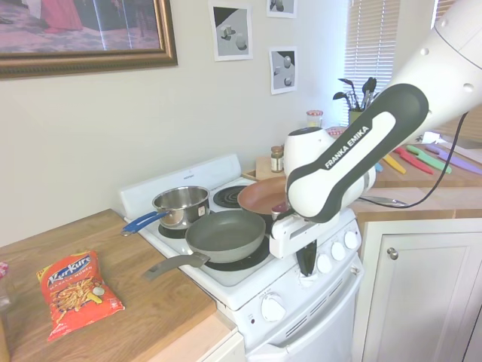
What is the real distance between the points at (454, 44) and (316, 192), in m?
0.24
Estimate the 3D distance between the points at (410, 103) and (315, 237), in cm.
38.3
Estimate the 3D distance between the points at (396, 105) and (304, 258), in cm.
41.1
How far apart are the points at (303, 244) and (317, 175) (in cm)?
24.5
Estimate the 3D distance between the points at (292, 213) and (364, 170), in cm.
23.0
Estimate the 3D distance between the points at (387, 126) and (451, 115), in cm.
7.7
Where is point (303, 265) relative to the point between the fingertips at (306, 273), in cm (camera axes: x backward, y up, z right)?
2.1, 2.6, -1.3
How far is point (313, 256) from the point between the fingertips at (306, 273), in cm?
5.2
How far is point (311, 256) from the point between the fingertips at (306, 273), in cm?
5.3
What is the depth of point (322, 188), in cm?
44.4
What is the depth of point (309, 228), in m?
0.64
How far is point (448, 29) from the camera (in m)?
0.33
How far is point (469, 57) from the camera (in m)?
0.32
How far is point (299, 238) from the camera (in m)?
0.63
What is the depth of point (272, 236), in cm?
60.8
